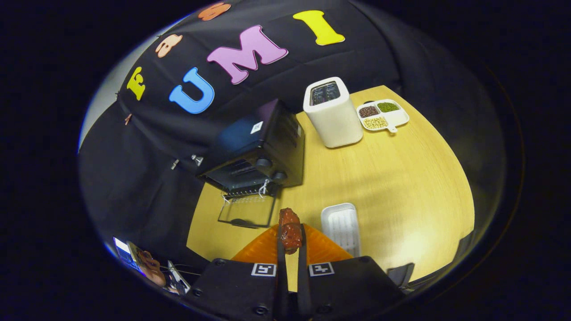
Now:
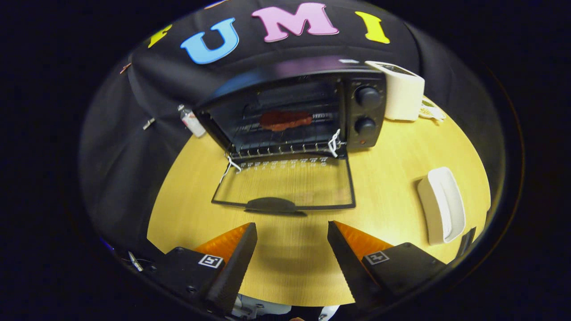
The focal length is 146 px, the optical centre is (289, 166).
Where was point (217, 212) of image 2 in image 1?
[225, 225]
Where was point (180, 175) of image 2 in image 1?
[206, 202]
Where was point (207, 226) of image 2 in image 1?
[220, 234]
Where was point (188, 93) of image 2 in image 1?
[198, 138]
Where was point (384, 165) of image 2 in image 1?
[310, 195]
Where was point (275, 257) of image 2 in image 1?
hidden
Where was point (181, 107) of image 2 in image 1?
[193, 154]
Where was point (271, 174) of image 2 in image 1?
[248, 203]
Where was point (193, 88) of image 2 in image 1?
[198, 131]
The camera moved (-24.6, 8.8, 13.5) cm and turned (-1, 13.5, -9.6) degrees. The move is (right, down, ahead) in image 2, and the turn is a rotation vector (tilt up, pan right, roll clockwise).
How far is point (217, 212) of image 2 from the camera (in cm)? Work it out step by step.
Match in image 1: (225, 225)
Lens distortion: too large to triangulate
Depth by eye ≈ 29.5 cm
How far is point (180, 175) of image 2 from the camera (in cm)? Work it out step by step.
Match in image 1: (206, 202)
Lens distortion: too large to triangulate
Depth by eye ≈ 44.6 cm
